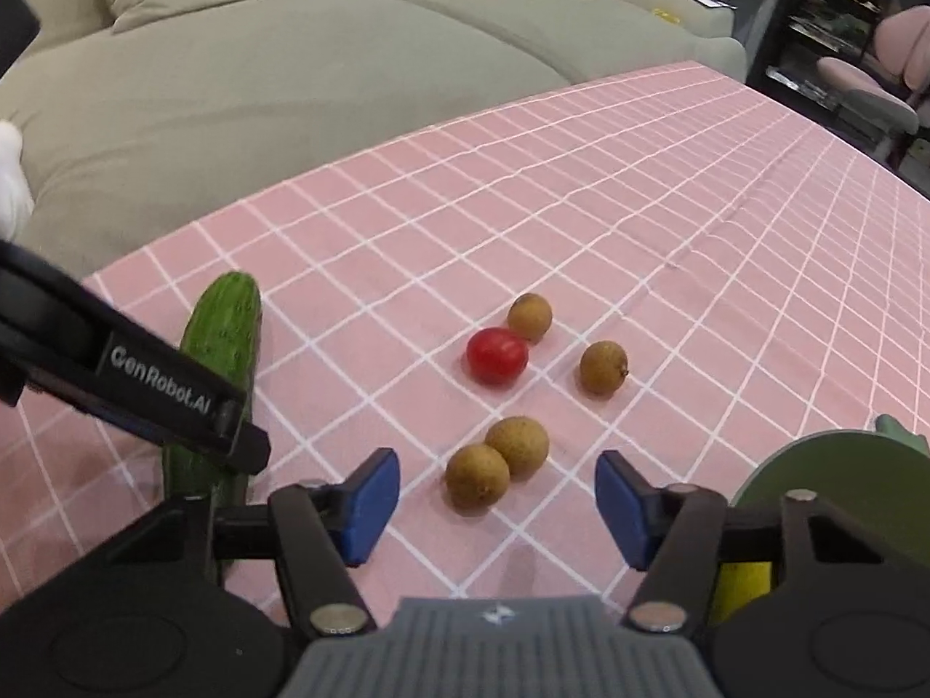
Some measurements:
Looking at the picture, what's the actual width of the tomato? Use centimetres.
3.0 cm

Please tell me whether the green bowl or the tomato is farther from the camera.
the tomato

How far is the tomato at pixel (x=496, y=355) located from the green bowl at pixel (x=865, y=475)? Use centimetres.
18.0 cm

